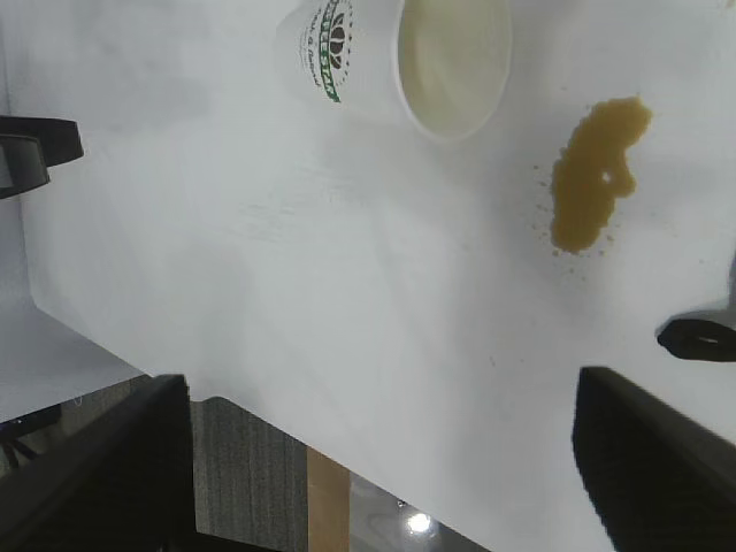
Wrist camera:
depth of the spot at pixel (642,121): 27 cm.
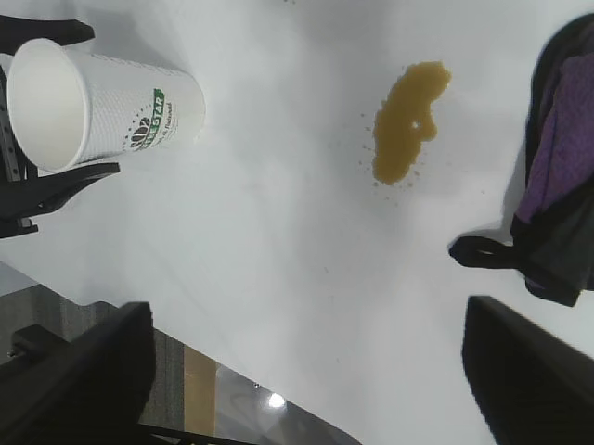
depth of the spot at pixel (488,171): 27 cm.
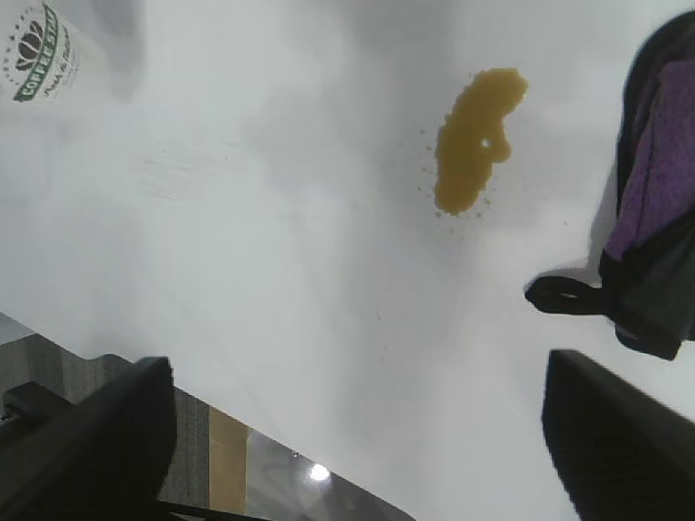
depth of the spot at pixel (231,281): 40 cm.
